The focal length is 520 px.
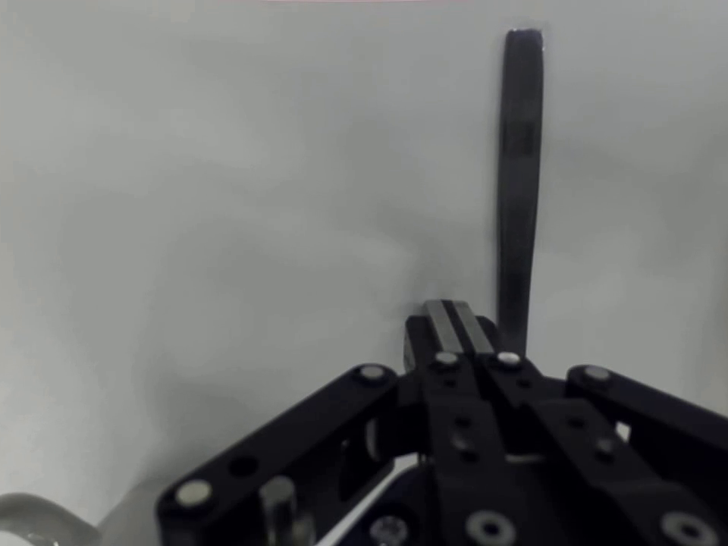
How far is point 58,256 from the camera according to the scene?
0.167m

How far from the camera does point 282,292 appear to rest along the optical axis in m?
0.169

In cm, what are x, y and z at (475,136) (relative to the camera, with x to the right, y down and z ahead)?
(3.3, -4.0, 15.6)

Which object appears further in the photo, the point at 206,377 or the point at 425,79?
the point at 206,377

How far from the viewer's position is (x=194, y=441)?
0.600ft

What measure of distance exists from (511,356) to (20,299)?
0.158 m

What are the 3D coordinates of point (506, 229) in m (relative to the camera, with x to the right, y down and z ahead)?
(0.044, -0.013, 0.162)

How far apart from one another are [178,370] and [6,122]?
0.095m

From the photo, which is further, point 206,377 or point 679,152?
point 206,377

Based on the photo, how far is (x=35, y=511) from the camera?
145 millimetres

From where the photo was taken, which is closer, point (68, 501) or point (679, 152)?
point (679, 152)

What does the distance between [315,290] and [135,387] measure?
0.073 metres

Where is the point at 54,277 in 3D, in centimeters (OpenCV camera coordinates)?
(-10.3, 0.2, 16.9)

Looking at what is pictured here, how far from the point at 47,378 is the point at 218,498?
0.129 m

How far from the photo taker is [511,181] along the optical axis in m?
0.158

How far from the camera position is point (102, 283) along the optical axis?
16.9cm

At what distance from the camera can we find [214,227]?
0.536 feet

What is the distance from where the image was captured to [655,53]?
0.490 feet

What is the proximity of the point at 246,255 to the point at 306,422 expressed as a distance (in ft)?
0.253

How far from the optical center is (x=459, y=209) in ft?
0.528

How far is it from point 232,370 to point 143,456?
4.9 cm
